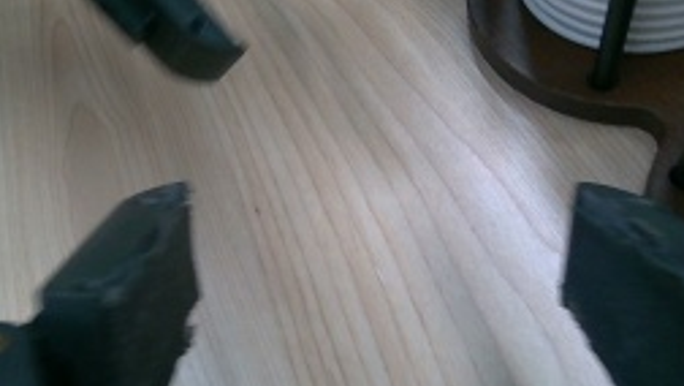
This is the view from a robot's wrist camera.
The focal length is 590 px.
Is the gap between the camera and pixel [104, 205] smaller than 400 mm? True or false?
true
Give me the depth of pixel [500, 319].
about 163 mm
For this photo, is pixel [115, 300] or pixel [405, 42] closer to the camera?
pixel [115, 300]
How far from the camera would you say pixel [142, 161] is?
about 222 mm
